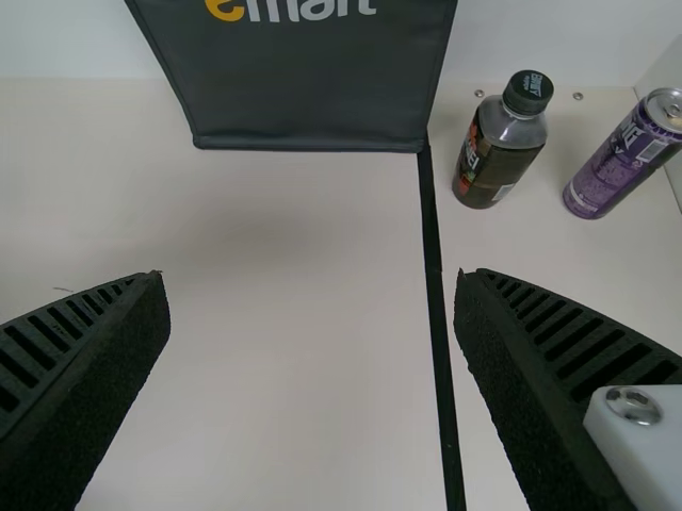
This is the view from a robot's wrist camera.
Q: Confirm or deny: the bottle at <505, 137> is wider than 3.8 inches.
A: nope
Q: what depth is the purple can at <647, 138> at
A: 38.7 centimetres
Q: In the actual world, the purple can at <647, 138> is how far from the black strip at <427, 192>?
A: 22.6 centimetres
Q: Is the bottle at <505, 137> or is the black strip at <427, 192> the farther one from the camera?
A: the black strip
